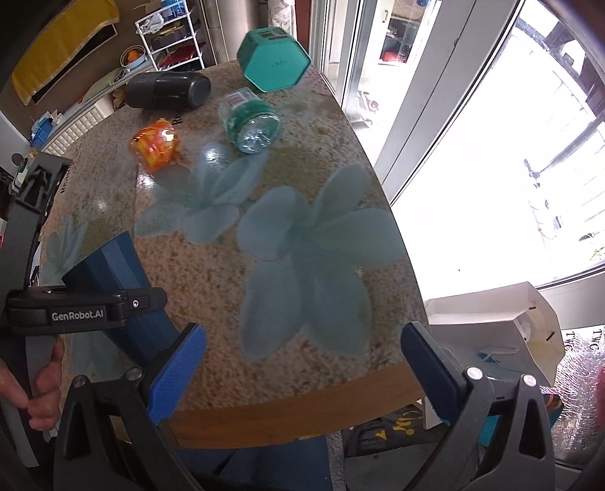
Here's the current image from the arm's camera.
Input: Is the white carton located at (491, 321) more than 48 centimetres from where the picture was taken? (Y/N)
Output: N
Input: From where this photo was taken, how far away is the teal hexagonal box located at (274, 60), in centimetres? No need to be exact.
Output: About 25 centimetres.
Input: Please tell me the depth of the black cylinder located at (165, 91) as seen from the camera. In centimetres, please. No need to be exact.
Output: 25 centimetres or so.
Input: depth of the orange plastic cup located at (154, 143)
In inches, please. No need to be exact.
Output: About 9 inches from the camera.
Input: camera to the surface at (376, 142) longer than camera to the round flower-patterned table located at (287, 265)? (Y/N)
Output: Y
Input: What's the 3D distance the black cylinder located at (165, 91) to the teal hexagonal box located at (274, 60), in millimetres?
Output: About 179 millimetres apart.
